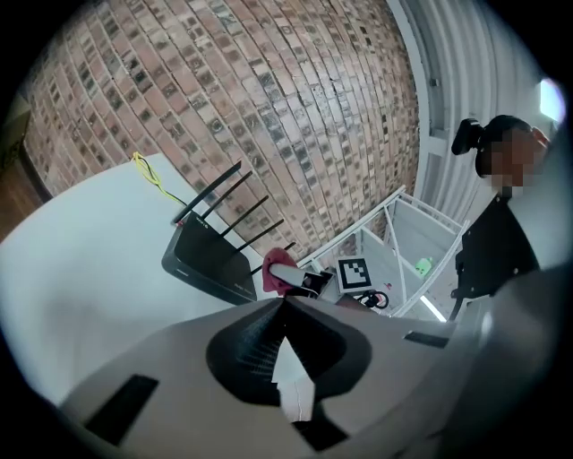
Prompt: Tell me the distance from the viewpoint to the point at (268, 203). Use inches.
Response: 25.3

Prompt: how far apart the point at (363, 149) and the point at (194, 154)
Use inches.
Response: 33.7

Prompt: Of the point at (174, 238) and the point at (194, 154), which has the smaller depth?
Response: point at (174, 238)

